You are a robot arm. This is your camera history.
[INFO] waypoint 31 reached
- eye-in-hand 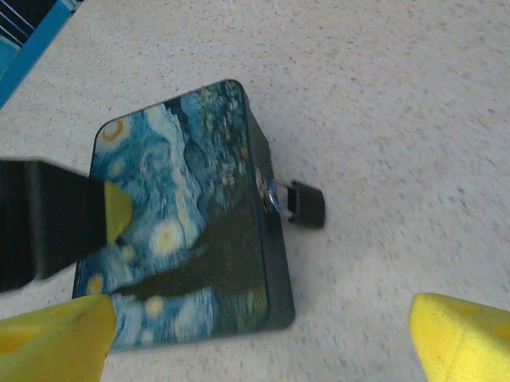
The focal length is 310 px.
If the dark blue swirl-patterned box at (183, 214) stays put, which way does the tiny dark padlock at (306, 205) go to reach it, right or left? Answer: left
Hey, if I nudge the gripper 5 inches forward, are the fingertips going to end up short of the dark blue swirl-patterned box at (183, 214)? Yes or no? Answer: no
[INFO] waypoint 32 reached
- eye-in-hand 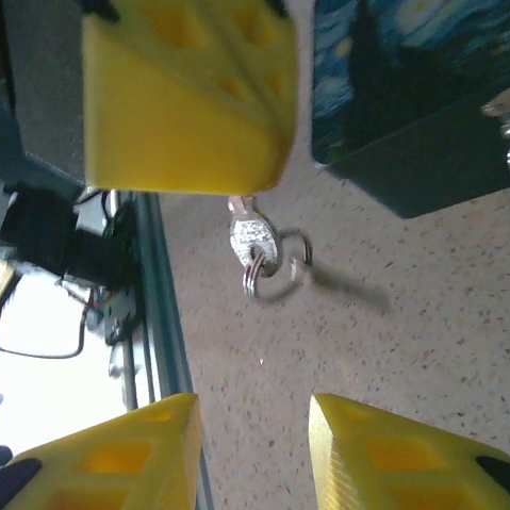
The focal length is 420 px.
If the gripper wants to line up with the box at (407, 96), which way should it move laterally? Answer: right
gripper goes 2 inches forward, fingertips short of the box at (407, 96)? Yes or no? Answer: yes
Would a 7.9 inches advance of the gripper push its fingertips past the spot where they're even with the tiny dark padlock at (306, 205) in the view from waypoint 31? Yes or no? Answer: yes
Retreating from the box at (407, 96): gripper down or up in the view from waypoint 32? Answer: down
